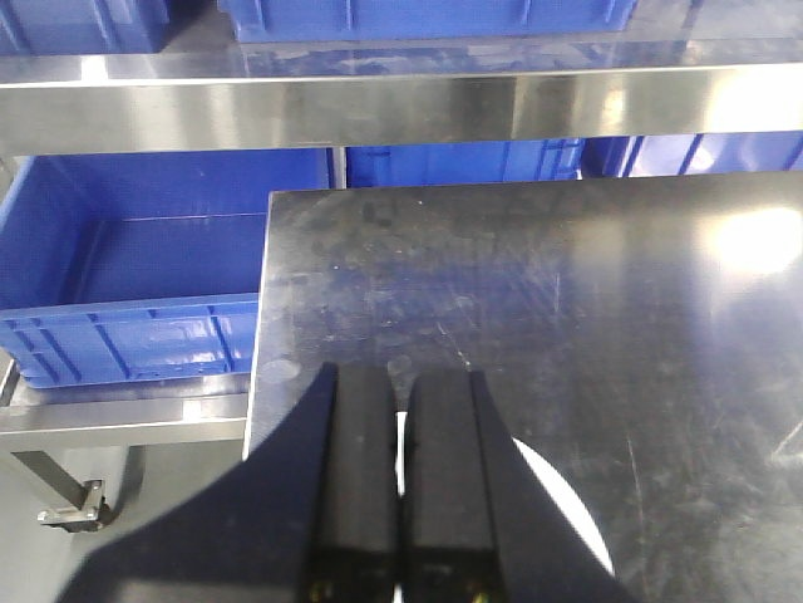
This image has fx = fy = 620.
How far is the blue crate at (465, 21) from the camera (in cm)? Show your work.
True span ≈ 30.2 cm
Endpoints: (232, 21), (626, 21)
Span in the image = 626 - 232 = 394 px
Distance = focal length × true span / span in the image = 620 × 30.2 / 394 = 47.5 cm
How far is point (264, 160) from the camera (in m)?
0.993
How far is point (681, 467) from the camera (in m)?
0.354
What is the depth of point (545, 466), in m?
0.316
